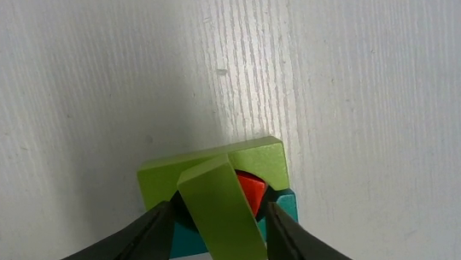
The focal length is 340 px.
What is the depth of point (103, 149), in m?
0.18
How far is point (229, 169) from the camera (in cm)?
14.6
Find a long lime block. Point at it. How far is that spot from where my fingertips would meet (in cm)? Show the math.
Where the fingertips would meet: pixel (219, 210), depth: about 14.9 cm
Long lime block: pixel (209, 186), depth: about 14.7 cm
Forward = object depth - fingertip depth = 14.7 - 14.9 = -0.2 cm
Right of the fingertips: about -0.4 cm
Down from the fingertips: about -1.0 cm
Distance = sqrt(forward^2 + right^2 + down^2) = sqrt((-0.2)^2 + (-0.4)^2 + (-1.0)^2) = 1.1 cm
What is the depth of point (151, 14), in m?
0.17
